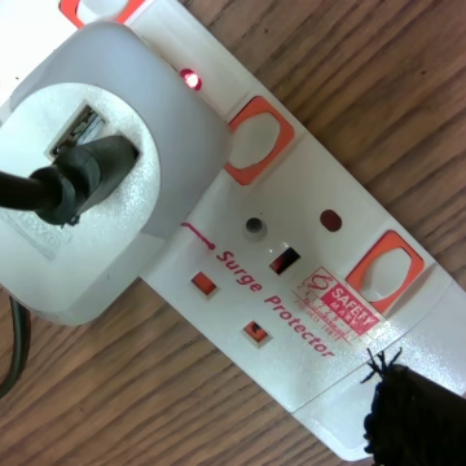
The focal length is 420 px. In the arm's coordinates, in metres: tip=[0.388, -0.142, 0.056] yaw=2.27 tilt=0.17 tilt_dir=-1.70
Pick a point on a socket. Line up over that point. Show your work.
Socket: pixel (321, 280)
Where the gripper would land: (191, 307)
Error right in the image: about 0.038 m
Error up in the image: about 0.013 m
Image right, in the arm's axes = (cos(yaw), sin(yaw)) = (cos(2.27), sin(2.27)) = (-0.644, 0.765)
Image up, in the arm's axes = (-sin(yaw), cos(yaw)) = (-0.765, -0.644)
Move = error right * image right + error up * image up = 0.038 * (-0.644, 0.765) + 0.013 * (-0.765, -0.644) = (-0.034, 0.021) m
Target = tip + move = (0.388, -0.142) + (-0.034, 0.021) = (0.354, -0.121) m
Length of the move = sqrt((-0.034)^2 + 0.021^2) = 0.040 m
Lined up before the move (within 0.02 m)? 0.040 >= 0.02, so no
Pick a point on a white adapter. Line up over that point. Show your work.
White adapter: pixel (105, 231)
Where the gripper would land: (191, 307)
Error right in the image: about -0.015 m
Error up in the image: about 0.035 m
Image right, in the arm's axes = (cos(yaw), sin(yaw)) = (cos(2.27), sin(2.27)) = (-0.644, 0.765)
Image up, in the arm's axes = (-sin(yaw), cos(yaw)) = (-0.765, -0.644)
Move = error right * image right + error up * image up = -0.015 * (-0.644, 0.765) + 0.035 * (-0.765, -0.644) = (-0.017, -0.034) m
Target = tip + move = (0.388, -0.142) + (-0.017, -0.034) = (0.371, -0.176) m
Length of the move = sqrt((-0.017)^2 + (-0.034)^2) = 0.038 m
Lined up before the move (within 0.02 m)? 0.038 >= 0.02, so no
